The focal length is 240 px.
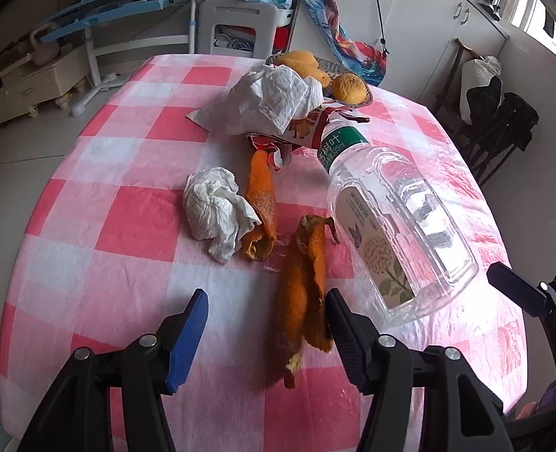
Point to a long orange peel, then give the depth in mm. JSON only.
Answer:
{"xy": [302, 291], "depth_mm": 113}

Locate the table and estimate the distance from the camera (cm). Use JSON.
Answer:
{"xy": [83, 198], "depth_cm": 13.4}

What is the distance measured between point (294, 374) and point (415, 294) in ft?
0.24

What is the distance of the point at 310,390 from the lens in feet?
0.35

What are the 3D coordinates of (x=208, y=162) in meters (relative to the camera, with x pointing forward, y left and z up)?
(0.176, 0.053, 0.050)

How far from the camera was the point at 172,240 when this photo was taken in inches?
5.35

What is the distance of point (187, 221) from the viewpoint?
0.478 feet

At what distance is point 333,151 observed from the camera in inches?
6.15

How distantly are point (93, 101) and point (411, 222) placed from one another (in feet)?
4.73

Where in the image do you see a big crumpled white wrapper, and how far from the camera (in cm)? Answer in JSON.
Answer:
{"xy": [267, 96], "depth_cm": 15.9}

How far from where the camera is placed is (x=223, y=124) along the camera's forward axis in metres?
0.19

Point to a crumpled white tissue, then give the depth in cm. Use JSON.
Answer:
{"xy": [216, 213], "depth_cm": 13.3}

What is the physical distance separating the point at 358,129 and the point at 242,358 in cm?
25.3

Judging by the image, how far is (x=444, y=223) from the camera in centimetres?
11.5

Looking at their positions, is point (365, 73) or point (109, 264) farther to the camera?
point (365, 73)

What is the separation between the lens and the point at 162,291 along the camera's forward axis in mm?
118

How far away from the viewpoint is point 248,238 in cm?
13.5

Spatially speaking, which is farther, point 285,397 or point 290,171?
point 290,171

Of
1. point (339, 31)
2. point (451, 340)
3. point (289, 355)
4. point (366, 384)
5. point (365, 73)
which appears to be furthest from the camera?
point (365, 73)

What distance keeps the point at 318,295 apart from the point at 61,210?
0.613ft

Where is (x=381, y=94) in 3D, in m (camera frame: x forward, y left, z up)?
(0.329, -0.173, 0.217)
